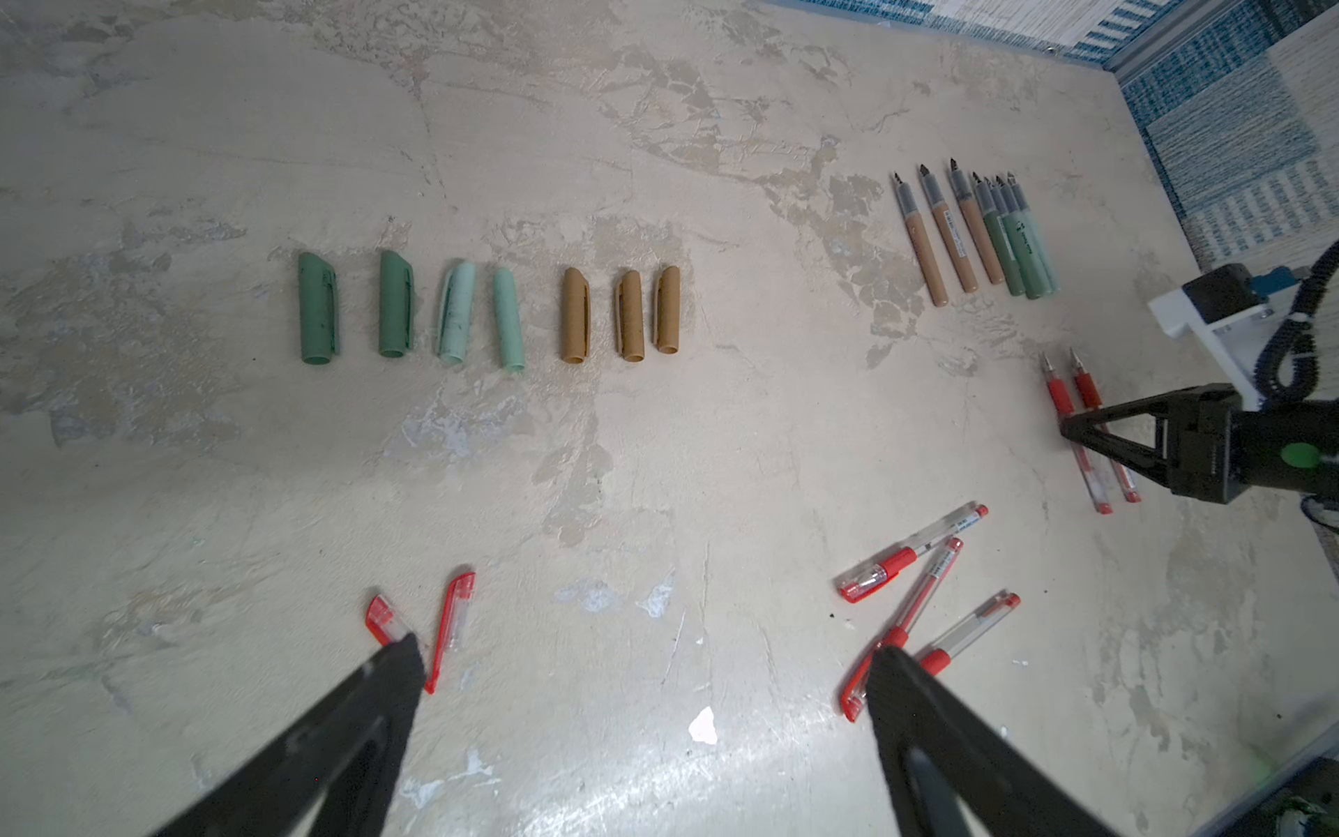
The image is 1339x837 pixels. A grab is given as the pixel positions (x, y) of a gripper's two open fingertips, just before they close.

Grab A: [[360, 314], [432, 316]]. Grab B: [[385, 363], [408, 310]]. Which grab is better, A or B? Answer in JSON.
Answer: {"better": "A", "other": "finger_hits_object"}

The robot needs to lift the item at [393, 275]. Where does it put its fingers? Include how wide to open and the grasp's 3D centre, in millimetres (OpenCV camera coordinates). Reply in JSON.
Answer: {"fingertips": [[391, 384], [399, 239]], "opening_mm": 85, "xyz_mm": [-142, -52, 271]}

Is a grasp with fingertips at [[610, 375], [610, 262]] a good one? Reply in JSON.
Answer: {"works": false, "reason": "slips"}

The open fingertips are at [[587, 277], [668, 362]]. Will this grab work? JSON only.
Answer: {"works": false, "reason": "slips"}

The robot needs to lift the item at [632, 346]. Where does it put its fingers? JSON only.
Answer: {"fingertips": [[628, 265], [632, 377]]}

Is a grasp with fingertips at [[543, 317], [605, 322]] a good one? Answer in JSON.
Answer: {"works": true}

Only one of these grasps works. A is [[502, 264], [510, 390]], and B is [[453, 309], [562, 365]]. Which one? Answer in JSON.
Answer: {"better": "A", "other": "blocked"}

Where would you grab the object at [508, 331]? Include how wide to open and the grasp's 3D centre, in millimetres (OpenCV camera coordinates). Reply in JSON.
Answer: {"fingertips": [[478, 327], [536, 324]], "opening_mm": 34, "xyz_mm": [-82, -45, 287]}

